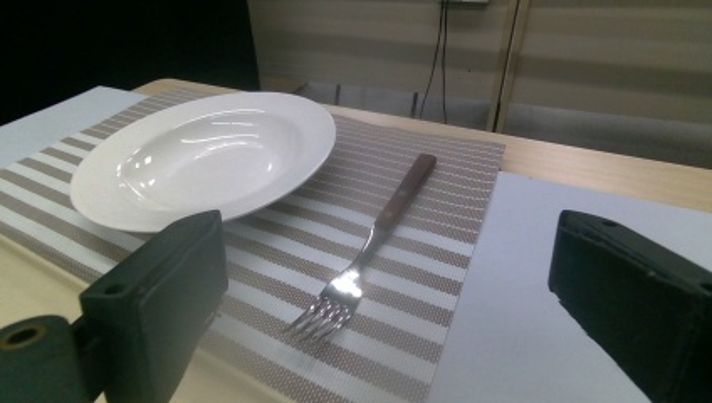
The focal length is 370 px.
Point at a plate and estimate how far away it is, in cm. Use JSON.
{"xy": [202, 160], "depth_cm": 34.0}
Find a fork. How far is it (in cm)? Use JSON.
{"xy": [370, 244], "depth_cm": 25.1}
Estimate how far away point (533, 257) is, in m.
0.233
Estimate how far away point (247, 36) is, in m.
1.257
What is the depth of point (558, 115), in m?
1.321
